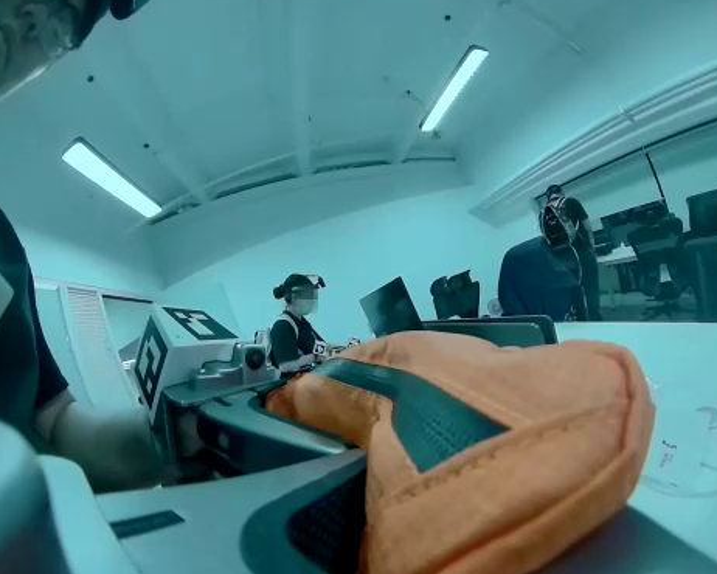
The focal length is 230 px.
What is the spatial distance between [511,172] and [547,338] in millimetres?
3565

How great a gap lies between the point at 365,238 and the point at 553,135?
2.774 m

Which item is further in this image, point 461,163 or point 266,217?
point 461,163

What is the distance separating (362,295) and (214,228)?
2.248 m

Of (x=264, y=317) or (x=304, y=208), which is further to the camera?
(x=304, y=208)

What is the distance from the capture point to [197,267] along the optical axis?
294.3 centimetres

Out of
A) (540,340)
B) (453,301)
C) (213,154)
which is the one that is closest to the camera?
(540,340)

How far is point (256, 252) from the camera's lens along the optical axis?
306.2cm

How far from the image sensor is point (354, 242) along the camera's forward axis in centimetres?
319.7

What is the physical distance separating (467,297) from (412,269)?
1170mm

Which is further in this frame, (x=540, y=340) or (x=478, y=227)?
(x=478, y=227)

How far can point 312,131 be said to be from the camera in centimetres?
276.8

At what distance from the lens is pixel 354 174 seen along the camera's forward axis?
3504 millimetres

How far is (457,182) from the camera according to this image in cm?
368.1

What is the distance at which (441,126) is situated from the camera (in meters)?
3.114

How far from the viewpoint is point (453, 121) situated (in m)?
3.036

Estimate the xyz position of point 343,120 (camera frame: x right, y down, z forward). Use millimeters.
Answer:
(-233, -2083, 2724)

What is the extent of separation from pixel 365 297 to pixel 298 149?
259.8 cm

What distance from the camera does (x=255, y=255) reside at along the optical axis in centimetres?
304.9

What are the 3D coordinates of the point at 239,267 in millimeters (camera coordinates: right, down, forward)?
(-1545, -282, 2992)

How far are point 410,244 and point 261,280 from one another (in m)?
2.043

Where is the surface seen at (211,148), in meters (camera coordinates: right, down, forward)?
(-1.728, -1.656, 2.460)

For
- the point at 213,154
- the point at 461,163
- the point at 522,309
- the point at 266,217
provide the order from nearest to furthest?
the point at 522,309 < the point at 213,154 < the point at 266,217 < the point at 461,163
